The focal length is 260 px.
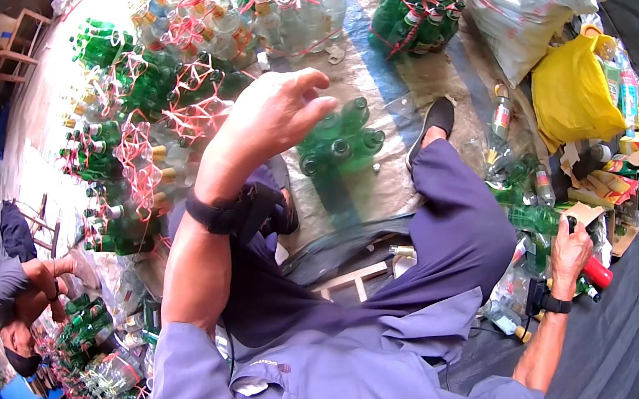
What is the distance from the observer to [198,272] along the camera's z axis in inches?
9.58

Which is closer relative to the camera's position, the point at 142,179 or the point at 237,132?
the point at 237,132

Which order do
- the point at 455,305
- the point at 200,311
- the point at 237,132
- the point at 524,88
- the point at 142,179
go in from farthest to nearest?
1. the point at 524,88
2. the point at 142,179
3. the point at 455,305
4. the point at 200,311
5. the point at 237,132

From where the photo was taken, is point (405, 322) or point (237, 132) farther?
point (405, 322)

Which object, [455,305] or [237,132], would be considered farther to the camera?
[455,305]

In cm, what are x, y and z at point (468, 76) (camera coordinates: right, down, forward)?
(48.9, -41.8, 68.9)

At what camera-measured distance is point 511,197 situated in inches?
26.07

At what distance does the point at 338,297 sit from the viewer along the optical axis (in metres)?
0.789

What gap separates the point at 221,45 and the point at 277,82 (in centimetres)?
52.7

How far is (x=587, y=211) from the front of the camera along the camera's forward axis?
48.4 cm

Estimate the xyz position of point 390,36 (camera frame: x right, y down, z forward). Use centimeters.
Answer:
(18.6, -45.6, 59.2)

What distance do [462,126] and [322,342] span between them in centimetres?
73.8

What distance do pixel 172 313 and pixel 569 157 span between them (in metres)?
1.306

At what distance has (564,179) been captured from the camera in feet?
2.232

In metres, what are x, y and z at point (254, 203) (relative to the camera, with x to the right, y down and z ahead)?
(-0.071, 0.004, 0.277)

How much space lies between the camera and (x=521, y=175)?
1.985ft

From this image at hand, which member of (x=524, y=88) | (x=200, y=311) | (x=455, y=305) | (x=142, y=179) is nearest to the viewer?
(x=200, y=311)

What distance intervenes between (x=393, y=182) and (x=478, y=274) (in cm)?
46.1

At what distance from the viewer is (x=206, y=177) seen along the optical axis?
234 millimetres

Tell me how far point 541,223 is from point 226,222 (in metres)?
0.685

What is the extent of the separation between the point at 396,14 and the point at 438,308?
686mm

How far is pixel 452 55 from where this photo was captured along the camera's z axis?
0.686 meters

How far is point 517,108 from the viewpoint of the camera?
0.673 metres
